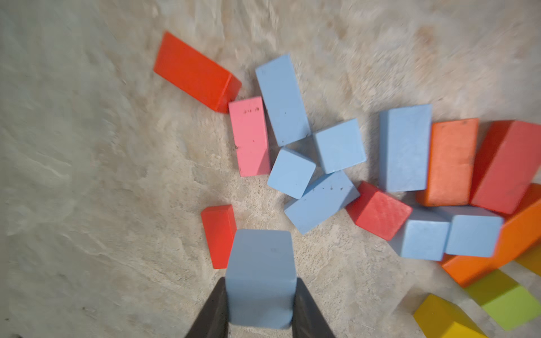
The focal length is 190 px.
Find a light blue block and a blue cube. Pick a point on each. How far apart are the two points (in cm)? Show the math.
Light blue block: pixel (404, 123), depth ~ 13.4 cm
Blue cube: pixel (339, 141), depth ~ 13.4 cm
Offset across the image ~ 4.9 cm
Depth offset = 13.4 - 13.4 = 0.0 cm
Distance = sqrt(offset across the image**2 + depth offset**2) = sqrt(4.9**2 + 0.0**2) = 4.9 cm
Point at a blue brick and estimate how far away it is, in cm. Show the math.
Location: (260, 272)
Edge pixels: (225, 277), (296, 280)
Apparent size = sqrt((296 - 225)**2 + (280 - 277)**2) = 71 px
Real size ~ 3.0 cm
Depth = focal length * real size / apparent size = 190 * 3.0 / 71 = 8.0 cm
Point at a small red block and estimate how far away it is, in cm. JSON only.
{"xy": [378, 213], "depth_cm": 14.1}
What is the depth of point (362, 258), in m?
0.179
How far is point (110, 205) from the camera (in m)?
0.210
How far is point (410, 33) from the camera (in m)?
0.134
